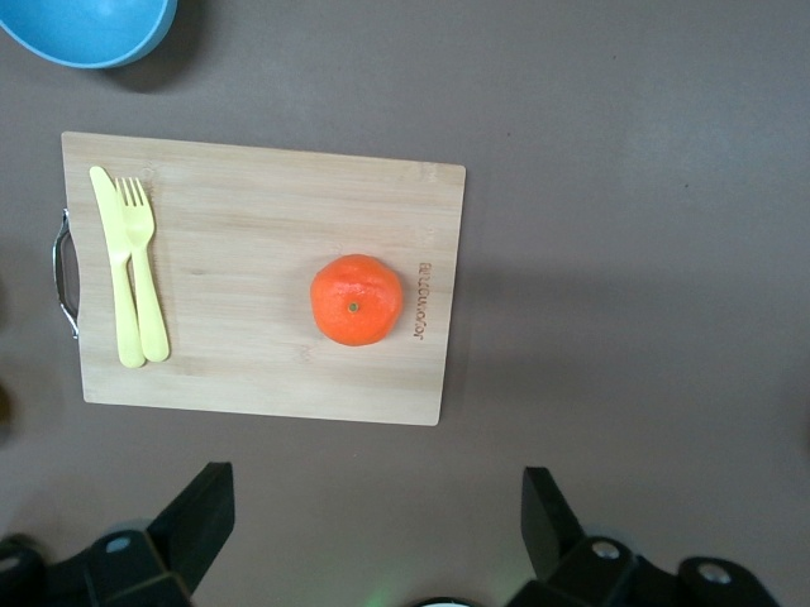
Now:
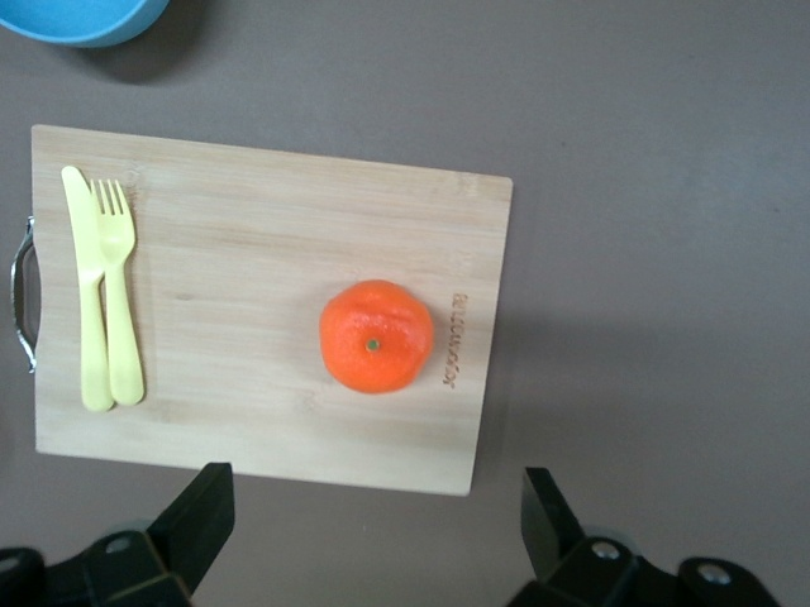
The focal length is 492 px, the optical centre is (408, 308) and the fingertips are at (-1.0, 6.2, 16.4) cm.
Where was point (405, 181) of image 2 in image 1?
[376, 171]
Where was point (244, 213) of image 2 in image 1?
[244, 201]
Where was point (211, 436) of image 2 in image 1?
[227, 385]
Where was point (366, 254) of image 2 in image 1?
[346, 233]
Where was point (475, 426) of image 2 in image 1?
[441, 370]
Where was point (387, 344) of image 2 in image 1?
[365, 306]
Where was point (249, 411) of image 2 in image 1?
[257, 363]
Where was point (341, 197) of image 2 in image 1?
[323, 186]
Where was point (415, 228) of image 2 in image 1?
[386, 209]
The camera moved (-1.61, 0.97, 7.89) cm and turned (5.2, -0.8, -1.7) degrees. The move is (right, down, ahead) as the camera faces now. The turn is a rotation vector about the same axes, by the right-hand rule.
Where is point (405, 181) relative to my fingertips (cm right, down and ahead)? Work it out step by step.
Same point in image 1: (376, 171)
Lens distortion: small
With the camera's turn undone = (376, 171) rotated by (-5.2, 0.8, 1.7) degrees = (387, 217)
Shift in y = 217 - 181 = 36 px
Pixels from centre = 217 - 308 = -91 px
Depth = (focal length * move down - pixels from centre * move ahead) / shift = (492 * 0.97 - (-91) * 7.89) / 36 = (477.24 - (-717.99)) / 36 = 1195.23 / 36 = 33.2 cm
Right of the camera = (x - centre x) * depth / focal length = (405 - 408) * 33.2 / 492 = -0.2 cm
Down from the camera = (y - centre y) * depth / focal length = (181 - 308) * 33.2 / 492 = -8.6 cm
Offset = (right, down, depth) - fingertips = (-0.2, -8.6, 33.2) - (-1.0, 6.2, 16.4) = (0.8, -14.8, 16.8) cm
Between the fingers? no
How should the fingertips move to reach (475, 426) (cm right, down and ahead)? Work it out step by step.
Same point in image 1: (441, 370)
Lens distortion: small
With the camera's turn undone = (441, 370) rotated by (-5.2, 0.8, 1.7) degrees = (446, 417)
Shift in x = 446 - 475 = -29 px
Pixels from centre = 446 - 408 = 38 px
Depth = (focal length * move right - pixels from centre * move ahead) / shift = (492 * (-1.61) - 38 * 7.89) / (-29) = (-792.12 - 299.82) / (-29) = -1091.94 / (-29) = 37.7 cm
Right of the camera = (x - centre x) * depth / focal length = (475 - 408) * 37.7 / 492 = 5.1 cm
Down from the camera = (y - centre y) * depth / focal length = (426 - 308) * 37.7 / 492 = 9.0 cm
Offset = (right, down, depth) - fingertips = (5.1, 9.0, 37.7) - (-1.0, 6.2, 16.4) = (6.1, 2.8, 21.3) cm
Between the fingers? no
